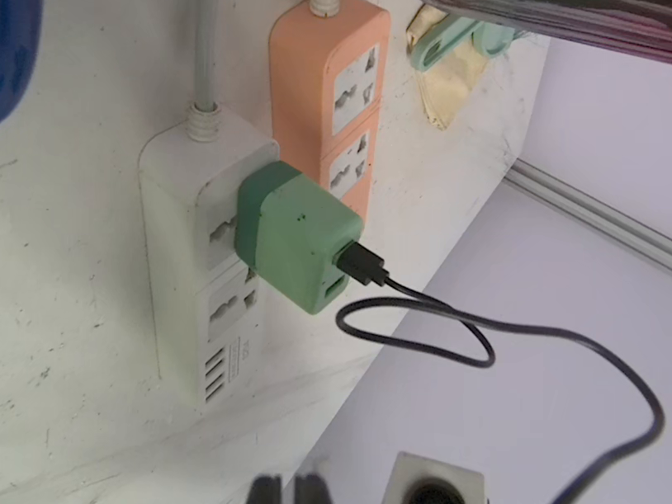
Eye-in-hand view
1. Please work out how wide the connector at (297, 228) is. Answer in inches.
2.0 in
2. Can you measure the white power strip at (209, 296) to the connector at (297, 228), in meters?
0.061 m
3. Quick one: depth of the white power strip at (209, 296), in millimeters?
247 mm
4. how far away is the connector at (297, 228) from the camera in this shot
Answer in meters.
0.212 m
